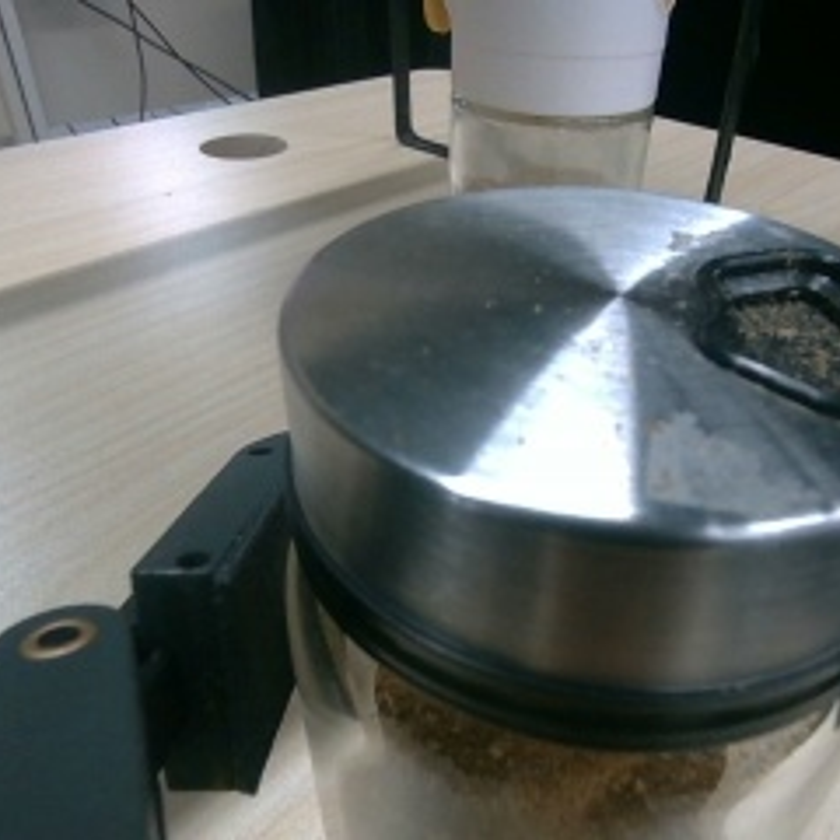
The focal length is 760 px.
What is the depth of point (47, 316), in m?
0.292
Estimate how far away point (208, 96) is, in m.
1.690
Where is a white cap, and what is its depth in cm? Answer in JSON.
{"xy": [551, 57], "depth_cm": 20.2}
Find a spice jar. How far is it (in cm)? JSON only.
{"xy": [593, 656], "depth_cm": 5.8}
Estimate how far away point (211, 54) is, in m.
1.654
